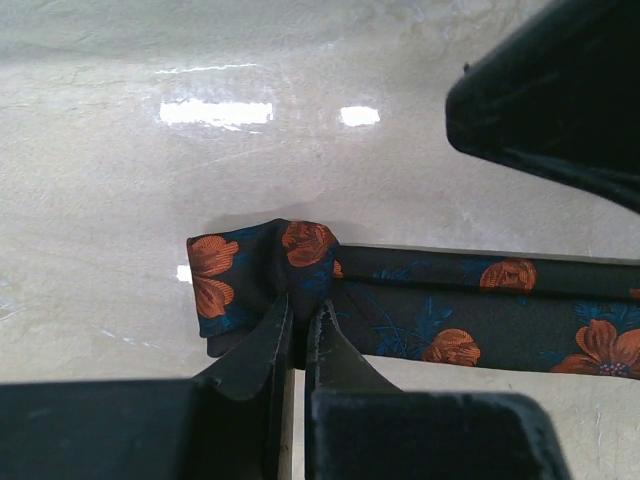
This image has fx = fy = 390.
<question>Kindly provide the distance between point (62, 255) and point (472, 211). (Unit: centimeters) Leave out the unit.</question>
<answer>17.5</answer>
<question>Quick one: depth of point (494, 337) in centimeters? Leave out the unit.</question>
<answer>16.3</answer>
<question>nearer the camera? point (346, 254) or point (346, 352)</question>
<answer>point (346, 352)</answer>
<question>Point (107, 260) closer than point (214, 265)?</question>
<answer>No.</answer>
